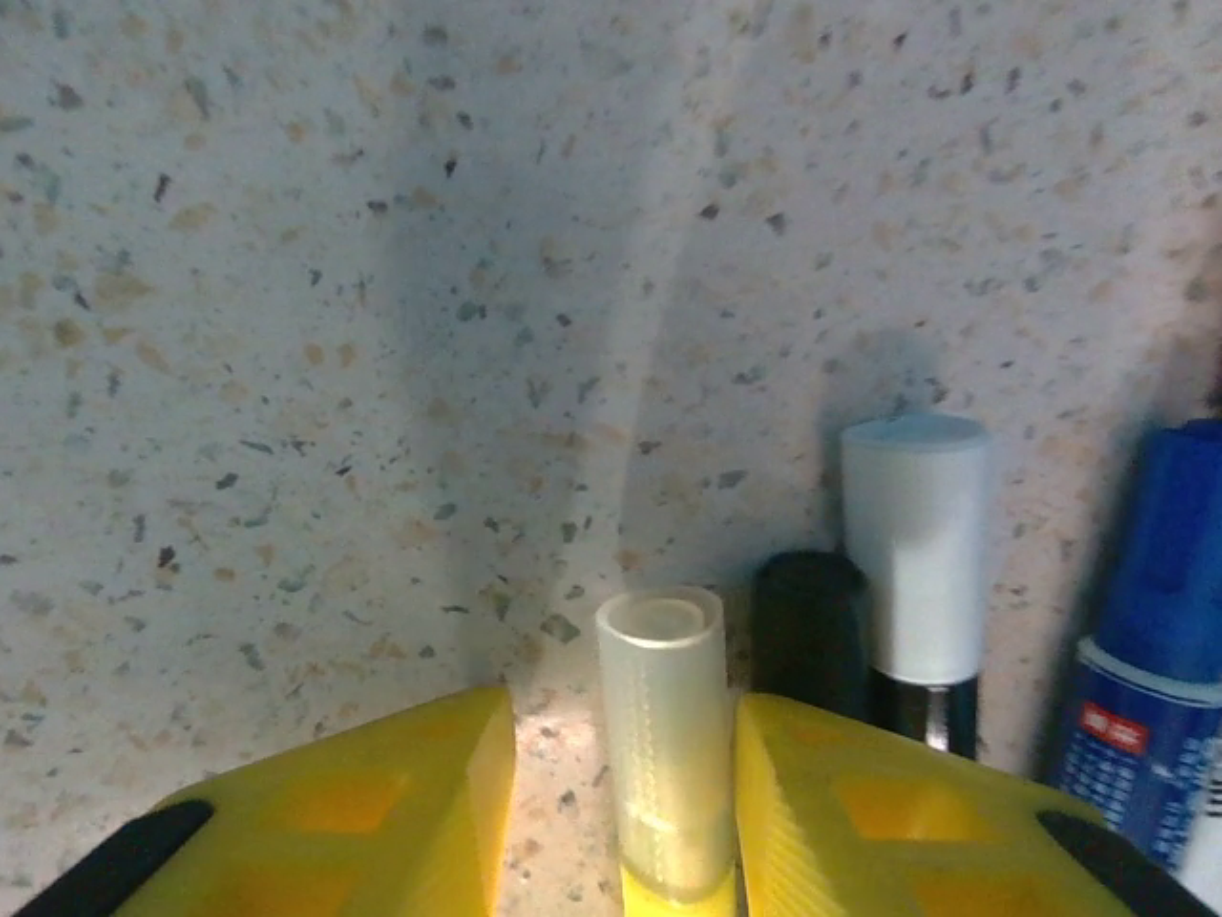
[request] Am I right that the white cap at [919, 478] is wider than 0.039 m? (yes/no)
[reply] no
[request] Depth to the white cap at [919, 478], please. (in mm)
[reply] 85
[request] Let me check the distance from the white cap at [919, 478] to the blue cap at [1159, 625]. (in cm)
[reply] 4.7
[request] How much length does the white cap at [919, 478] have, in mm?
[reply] 33
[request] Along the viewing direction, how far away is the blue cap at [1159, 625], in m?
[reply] 0.100
